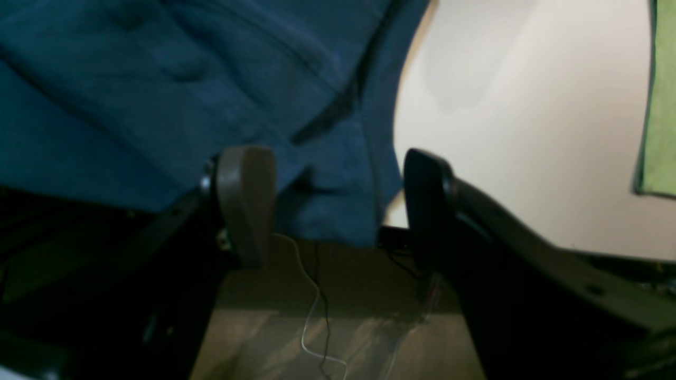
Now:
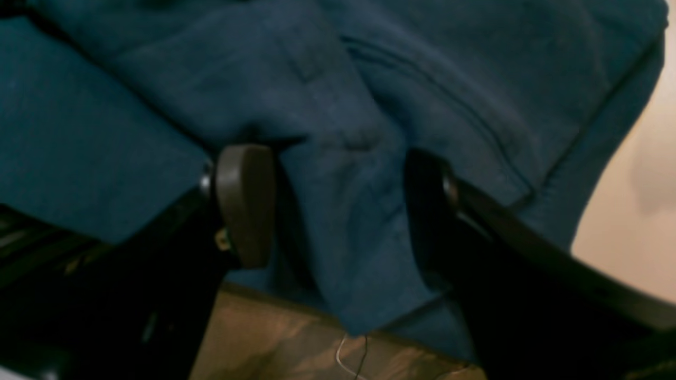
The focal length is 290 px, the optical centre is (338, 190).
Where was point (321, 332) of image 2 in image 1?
[282, 324]
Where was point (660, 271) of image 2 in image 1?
[470, 156]
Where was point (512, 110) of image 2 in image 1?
[308, 35]
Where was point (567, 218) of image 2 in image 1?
[383, 120]
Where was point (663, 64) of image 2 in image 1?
out of view
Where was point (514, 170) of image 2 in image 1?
[321, 81]
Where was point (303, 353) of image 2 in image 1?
[268, 350]
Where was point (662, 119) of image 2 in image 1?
[438, 38]
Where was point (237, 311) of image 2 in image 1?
hidden
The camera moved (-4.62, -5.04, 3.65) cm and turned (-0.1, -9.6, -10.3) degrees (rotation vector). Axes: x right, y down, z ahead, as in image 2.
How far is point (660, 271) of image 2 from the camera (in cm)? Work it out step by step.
In image 1: (470, 156)
Lens distortion: too large to triangulate
Estimated depth ≈ 16.0 cm
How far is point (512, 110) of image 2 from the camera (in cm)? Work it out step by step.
In image 1: (308, 35)
Lens distortion: small
With the camera's turn undone = (308, 35) rotated by (0.1, 9.6, 10.3) degrees = (385, 35)
Shift in x = 385 − 512 = -127 px
Pixels from centre = 385 − 338 = 47 px
Depth = (focal length × move right − pixels from centre × move ahead) / shift = (290 × (-4.62) − 47 × 3.65) / (-127) = (-1339.8 − 171.55) / (-127) = -1511.35 / (-127) = 11.9 cm
